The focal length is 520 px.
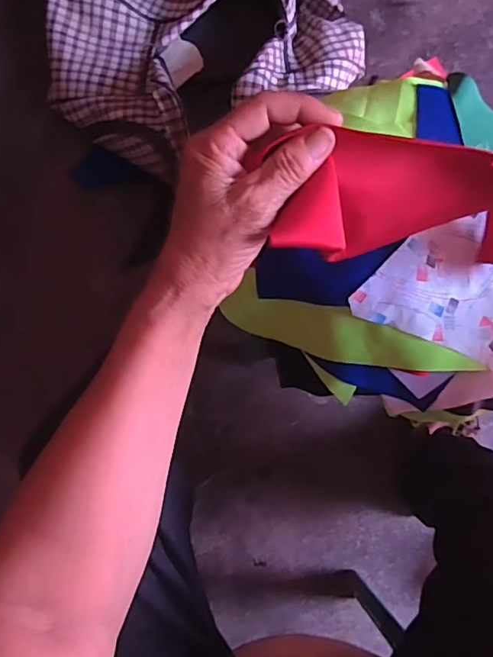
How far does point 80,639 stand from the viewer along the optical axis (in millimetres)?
273

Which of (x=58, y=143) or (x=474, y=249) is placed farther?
(x=58, y=143)

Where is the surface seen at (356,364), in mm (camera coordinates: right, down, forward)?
(103, 34, 489)

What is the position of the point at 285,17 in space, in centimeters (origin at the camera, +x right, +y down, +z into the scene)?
(5.8, -45.9, 75.0)

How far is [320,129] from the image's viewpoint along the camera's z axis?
0.878 ft

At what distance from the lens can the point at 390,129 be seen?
491 millimetres

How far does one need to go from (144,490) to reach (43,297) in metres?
0.70

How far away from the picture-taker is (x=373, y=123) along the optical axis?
495 mm

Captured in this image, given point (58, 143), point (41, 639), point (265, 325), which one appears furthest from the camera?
point (58, 143)

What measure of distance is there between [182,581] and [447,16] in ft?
3.07

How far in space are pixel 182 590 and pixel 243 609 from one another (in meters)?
0.46

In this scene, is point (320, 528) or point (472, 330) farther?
point (320, 528)

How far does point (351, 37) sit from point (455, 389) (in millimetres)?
568

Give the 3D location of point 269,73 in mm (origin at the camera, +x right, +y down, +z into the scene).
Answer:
(32, -360, 721)

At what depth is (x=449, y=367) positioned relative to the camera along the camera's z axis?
46.5 centimetres

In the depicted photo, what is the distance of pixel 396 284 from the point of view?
459mm

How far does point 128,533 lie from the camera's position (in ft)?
0.95

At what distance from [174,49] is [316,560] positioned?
792 mm

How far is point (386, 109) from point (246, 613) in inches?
26.75

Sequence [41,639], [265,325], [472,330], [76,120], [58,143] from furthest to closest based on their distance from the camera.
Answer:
1. [58,143]
2. [76,120]
3. [265,325]
4. [472,330]
5. [41,639]

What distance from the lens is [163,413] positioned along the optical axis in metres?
0.30

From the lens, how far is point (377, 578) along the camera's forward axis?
0.77m

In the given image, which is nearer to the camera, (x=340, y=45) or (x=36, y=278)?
(x=340, y=45)
